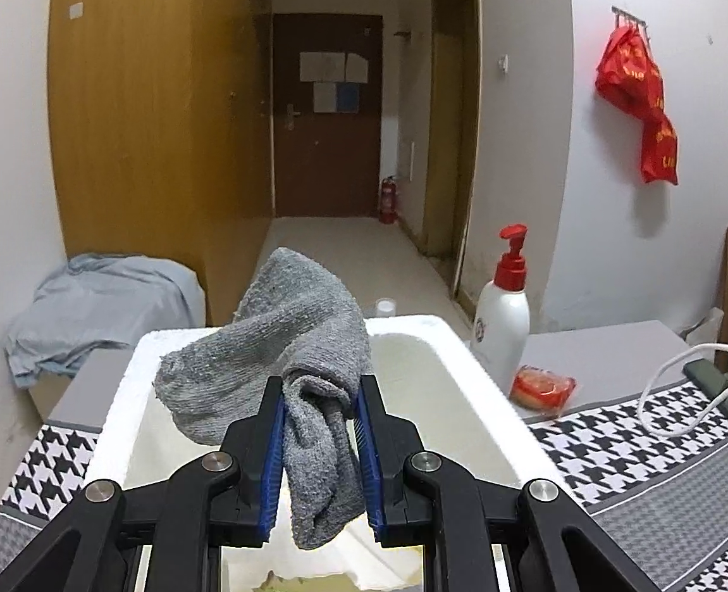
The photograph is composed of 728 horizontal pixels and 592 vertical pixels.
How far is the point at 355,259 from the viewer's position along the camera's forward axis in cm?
279.1

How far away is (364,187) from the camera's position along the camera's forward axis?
3.74m

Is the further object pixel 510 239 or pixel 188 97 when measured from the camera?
pixel 188 97

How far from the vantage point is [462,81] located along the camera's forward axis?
7.696 ft

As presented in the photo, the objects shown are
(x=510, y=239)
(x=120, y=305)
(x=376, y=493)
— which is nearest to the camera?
(x=376, y=493)

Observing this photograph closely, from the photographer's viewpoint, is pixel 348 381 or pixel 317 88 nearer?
pixel 348 381

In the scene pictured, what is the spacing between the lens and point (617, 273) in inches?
54.94

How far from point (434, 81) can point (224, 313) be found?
2.07 metres

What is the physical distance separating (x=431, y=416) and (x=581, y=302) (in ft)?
4.92

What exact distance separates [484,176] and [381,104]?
2.02 meters

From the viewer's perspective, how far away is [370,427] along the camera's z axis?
93mm

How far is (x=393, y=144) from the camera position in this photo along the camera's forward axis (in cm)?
358.9

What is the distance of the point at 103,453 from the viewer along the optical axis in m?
0.12

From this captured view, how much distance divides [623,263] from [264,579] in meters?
1.69

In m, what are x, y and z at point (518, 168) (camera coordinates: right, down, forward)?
(0.676, -0.539, 1.524)

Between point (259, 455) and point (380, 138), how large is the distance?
380.4 centimetres

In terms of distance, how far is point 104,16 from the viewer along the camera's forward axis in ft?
2.72

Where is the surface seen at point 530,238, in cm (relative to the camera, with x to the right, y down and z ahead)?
(68.6, -22.8, 147.9)

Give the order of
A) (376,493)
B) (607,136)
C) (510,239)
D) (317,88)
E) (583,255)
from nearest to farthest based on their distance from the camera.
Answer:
(376,493) → (510,239) → (607,136) → (583,255) → (317,88)

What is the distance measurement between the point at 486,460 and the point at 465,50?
2.58m

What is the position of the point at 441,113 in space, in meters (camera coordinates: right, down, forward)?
(0.571, -1.264, 2.486)

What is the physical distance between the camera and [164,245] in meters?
1.24

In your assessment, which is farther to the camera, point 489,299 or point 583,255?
point 583,255
